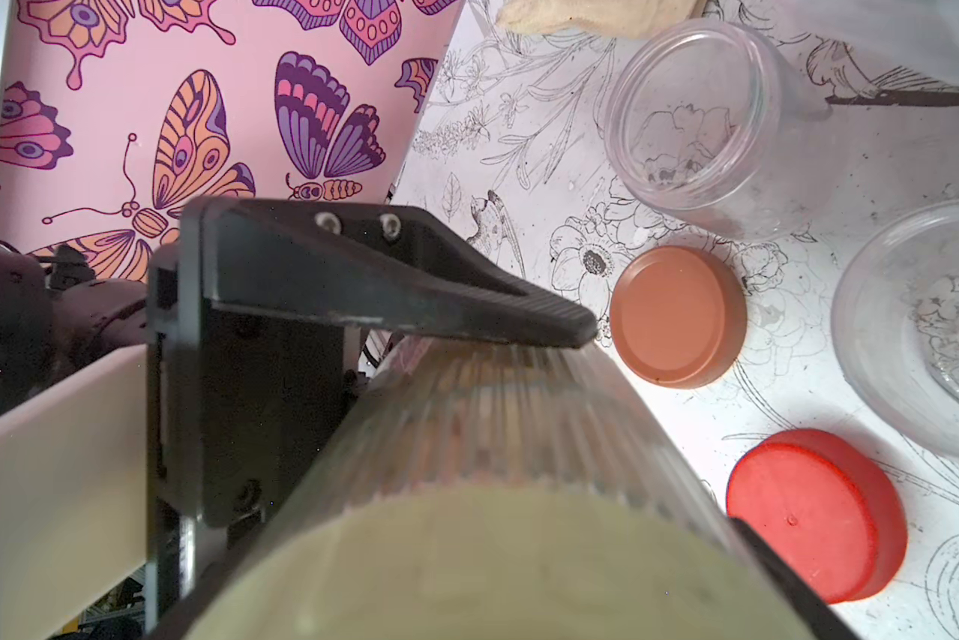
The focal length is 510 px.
Between the emptied jar at (726, 149) and the brown lid at (675, 308), the closer to the fingers is the emptied jar.
For the fingers to line up with the red lid at (810, 493), the hand should shift 14.3 cm to the right.
The estimated depth of the red lid at (810, 493) from the camera is 23.2 cm.
